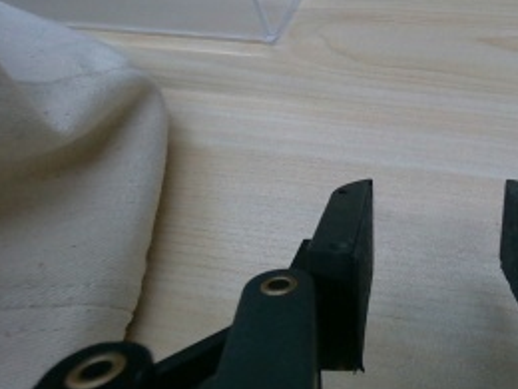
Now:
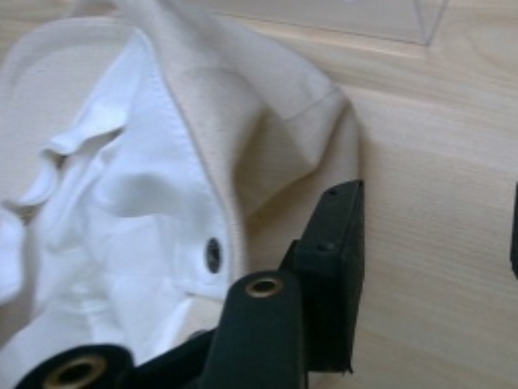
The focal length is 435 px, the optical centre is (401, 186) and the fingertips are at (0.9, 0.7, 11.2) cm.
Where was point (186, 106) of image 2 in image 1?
out of view
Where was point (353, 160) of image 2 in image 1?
[156, 158]
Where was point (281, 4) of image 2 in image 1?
[92, 7]
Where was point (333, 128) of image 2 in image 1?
[122, 110]
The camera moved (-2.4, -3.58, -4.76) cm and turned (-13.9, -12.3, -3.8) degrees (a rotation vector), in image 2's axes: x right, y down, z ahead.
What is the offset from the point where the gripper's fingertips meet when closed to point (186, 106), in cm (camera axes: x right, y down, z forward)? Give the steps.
In image 1: out of view, so can't triangulate
Depth by eye ≈ 12.7 cm
Right of the camera = (x - centre x) · depth / focal length = (186 - 401) · 12.7 / 435 = -6.3 cm
Down from the camera = (y - centre y) · depth / focal length = (106 - 186) · 12.7 / 435 = -2.3 cm
From the fingertips = (right, down, depth) - fingertips = (-6.3, -2.3, 12.7) - (0.9, 0.7, 11.2) = (-7.2, -3.0, 1.5) cm
Between the fingers? no
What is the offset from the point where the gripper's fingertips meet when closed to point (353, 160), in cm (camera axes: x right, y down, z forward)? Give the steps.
In image 1: (156, 158)
Lens distortion: small
With the camera's turn undone = (156, 158) rotated by (13.9, 12.3, 3.8) degrees = (265, 43)
Shift in y = 43 - 160 = -117 px
Pixels from centre = 43 - 186 = -143 px
Depth = (focal length · move down - pixels from centre · move ahead) / shift = (435 · (-3.58) - (-143) · (-4.76)) / (-117) = (-1557.3 - 680.68) / (-117) = -2237.98 / (-117) = 19.1 cm
Right of the camera = (x - centre x) · depth / focal length = (353 - 401) · 19.1 / 435 = -2.1 cm
Down from the camera = (y - centre y) · depth / focal length = (160 - 186) · 19.1 / 435 = -1.1 cm
From the fingertips = (right, down, depth) - fingertips = (-2.1, -1.1, 19.1) - (0.9, 0.7, 11.2) = (-3.0, -1.8, 7.9) cm
Between the fingers? no
